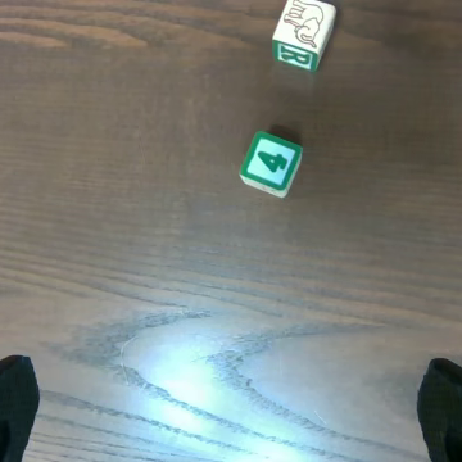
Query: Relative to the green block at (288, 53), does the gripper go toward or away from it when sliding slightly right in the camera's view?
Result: Toward.
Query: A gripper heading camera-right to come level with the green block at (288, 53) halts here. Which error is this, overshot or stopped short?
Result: Stopped short.
